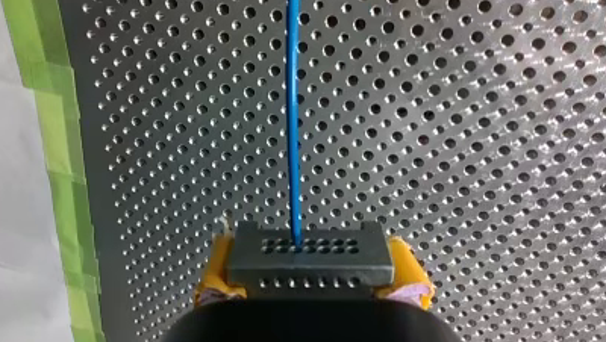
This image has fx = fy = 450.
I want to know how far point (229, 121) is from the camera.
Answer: 15.0 in
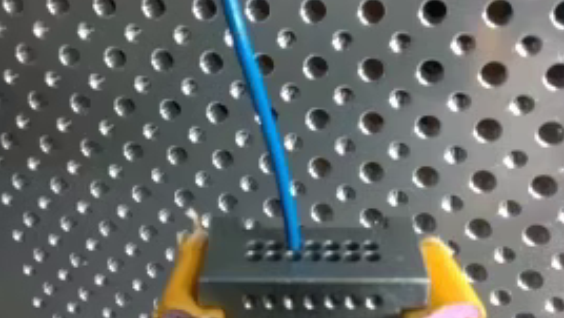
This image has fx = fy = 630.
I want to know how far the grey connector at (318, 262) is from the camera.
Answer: 4.4 in
